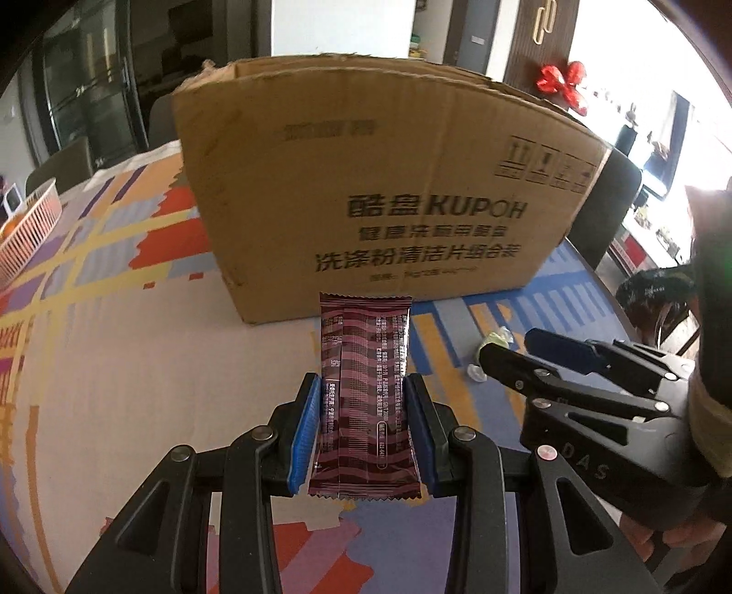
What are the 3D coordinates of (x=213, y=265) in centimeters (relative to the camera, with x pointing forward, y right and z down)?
(21.4, -12.7, -3.9)

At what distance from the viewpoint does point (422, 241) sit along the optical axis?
0.15m

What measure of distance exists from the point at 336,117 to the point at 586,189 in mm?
161

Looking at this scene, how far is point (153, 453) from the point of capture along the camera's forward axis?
123 mm

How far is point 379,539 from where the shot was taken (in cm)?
11.3

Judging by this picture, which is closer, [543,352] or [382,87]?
[382,87]

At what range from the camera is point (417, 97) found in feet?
0.26

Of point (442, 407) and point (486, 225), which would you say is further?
point (486, 225)

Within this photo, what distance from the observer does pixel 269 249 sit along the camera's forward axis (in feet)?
0.42

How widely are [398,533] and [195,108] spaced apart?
0.687 feet

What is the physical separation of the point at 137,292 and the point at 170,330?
0.221ft

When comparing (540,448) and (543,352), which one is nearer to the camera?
(540,448)

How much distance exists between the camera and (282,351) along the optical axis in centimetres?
17.5

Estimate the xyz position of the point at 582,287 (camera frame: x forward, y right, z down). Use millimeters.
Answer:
(236, 239, -26)

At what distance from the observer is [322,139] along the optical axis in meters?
0.09

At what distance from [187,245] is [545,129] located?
0.29 metres

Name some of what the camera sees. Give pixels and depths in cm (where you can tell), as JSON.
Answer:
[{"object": "pink basket", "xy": [27, 228]}, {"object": "big open cardboard box", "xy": [366, 182], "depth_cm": 11.0}, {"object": "maroon striped snack bar", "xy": [361, 338], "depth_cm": 12.9}]

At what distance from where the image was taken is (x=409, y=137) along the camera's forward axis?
0.09 metres
